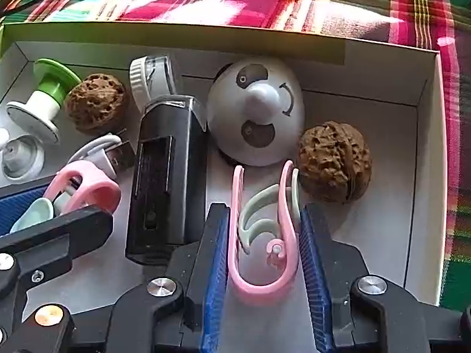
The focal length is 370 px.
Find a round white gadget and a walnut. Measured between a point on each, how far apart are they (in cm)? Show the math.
Round white gadget: at (257, 110), depth ≈ 14.2 cm
Walnut: at (334, 161), depth ≈ 12.5 cm
Offset across the image ≈ 3.2 cm
Depth offset = 14.2 - 12.5 = 1.7 cm
Distance = √(offset across the image² + depth offset²) = √(3.2² + 1.7²) = 3.6 cm
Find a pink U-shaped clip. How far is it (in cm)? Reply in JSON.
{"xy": [260, 292], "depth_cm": 10.3}
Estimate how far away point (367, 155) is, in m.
0.129
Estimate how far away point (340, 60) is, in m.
0.149
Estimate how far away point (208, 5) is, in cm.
22.3
